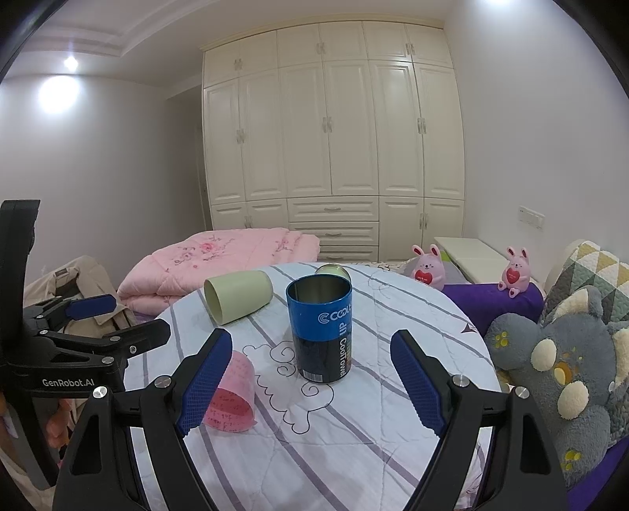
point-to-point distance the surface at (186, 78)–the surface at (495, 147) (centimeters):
356
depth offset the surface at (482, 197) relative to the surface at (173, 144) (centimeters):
-128
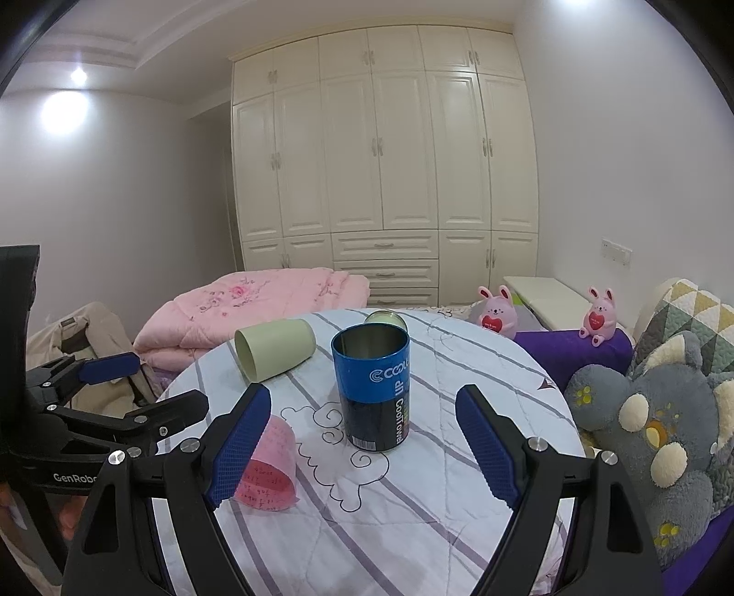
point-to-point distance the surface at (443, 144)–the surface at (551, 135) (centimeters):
80
